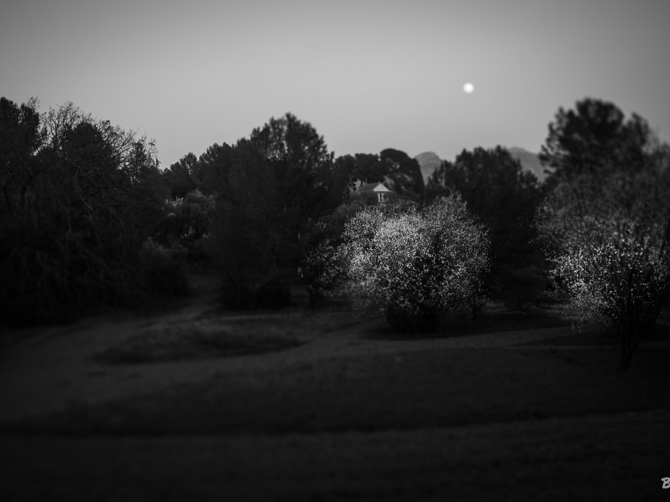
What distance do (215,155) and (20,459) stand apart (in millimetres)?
26239

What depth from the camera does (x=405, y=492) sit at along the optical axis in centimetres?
899

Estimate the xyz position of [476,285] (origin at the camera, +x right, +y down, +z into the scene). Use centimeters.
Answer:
(706, 172, 2763)

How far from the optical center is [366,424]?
34.2ft

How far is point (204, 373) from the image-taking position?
8.79 m

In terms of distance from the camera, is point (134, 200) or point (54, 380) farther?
point (134, 200)

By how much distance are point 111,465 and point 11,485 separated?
112 cm

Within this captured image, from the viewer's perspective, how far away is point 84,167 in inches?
666

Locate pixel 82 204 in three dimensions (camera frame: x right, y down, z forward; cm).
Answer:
(-613, -114, 1325)

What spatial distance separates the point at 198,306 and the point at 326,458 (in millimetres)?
3524

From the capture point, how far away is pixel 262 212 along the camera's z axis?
23.7 metres

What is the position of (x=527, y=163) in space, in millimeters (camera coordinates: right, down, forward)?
(13700, -6230, 39534)

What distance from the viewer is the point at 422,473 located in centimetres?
969

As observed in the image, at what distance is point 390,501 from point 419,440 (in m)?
2.26

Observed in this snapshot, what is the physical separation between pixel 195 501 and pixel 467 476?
525 centimetres

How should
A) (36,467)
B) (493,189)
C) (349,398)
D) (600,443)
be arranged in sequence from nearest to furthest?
(36,467) → (349,398) → (600,443) → (493,189)

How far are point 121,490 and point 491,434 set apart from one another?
8045mm

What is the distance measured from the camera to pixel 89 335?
8.49 m

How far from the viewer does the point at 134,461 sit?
7.16 metres

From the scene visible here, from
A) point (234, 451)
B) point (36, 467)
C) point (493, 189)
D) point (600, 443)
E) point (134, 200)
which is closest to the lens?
point (36, 467)

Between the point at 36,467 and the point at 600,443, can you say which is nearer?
the point at 36,467

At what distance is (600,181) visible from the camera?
1357 centimetres

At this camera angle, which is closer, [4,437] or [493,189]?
[4,437]
